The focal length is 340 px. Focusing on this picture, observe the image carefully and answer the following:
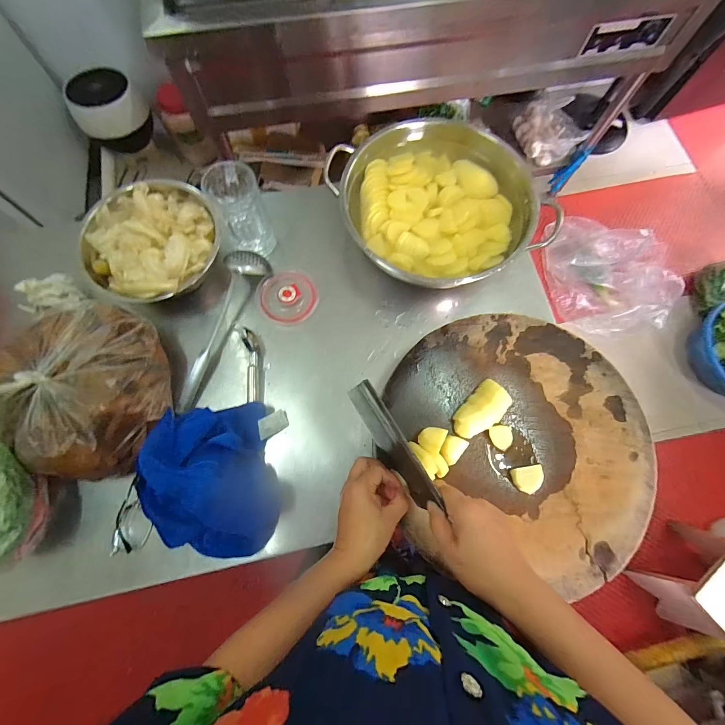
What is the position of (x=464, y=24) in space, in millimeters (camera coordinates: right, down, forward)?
(398, -1322, 1319)

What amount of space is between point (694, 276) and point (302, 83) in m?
2.010

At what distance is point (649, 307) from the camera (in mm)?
1331

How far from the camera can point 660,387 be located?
4.714 ft

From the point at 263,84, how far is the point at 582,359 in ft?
5.746

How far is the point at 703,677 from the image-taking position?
104.4 cm

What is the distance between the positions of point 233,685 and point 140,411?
32.1 centimetres

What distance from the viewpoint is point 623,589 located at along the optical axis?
1.172 m

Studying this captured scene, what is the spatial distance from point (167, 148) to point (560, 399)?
181.9cm

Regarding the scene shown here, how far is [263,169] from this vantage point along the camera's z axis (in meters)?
1.272

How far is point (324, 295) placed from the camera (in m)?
0.579

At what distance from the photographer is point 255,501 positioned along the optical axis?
461 mm

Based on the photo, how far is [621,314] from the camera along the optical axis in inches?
55.24

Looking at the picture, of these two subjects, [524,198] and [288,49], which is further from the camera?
[288,49]

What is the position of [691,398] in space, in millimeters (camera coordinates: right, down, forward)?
(1347, 148, 1379)

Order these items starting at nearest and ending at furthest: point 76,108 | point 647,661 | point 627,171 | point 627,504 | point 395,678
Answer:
point 395,678 → point 627,504 → point 647,661 → point 76,108 → point 627,171

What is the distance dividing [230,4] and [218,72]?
64.5 centimetres

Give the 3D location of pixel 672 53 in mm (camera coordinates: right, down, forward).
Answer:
(983, -980, 1066)

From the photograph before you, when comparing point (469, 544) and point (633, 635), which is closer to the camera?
point (469, 544)

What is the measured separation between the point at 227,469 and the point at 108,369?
19.9cm

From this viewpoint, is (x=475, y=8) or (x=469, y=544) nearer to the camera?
(x=469, y=544)

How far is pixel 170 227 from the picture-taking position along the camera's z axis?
532 millimetres

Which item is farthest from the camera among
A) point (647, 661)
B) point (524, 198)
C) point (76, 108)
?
point (76, 108)
